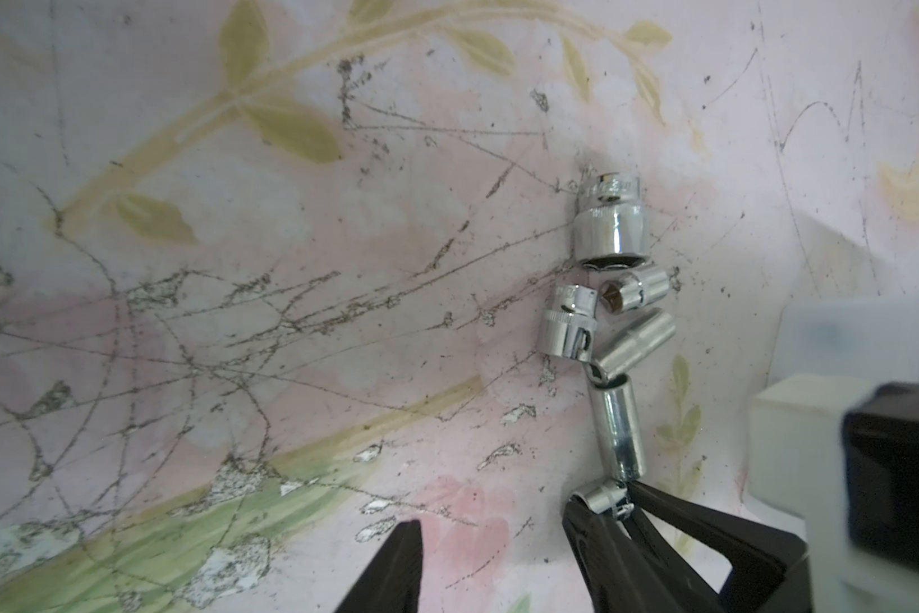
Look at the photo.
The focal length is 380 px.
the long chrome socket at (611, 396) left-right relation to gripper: right
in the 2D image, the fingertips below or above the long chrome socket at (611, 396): below
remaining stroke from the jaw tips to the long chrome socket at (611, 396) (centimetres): 8
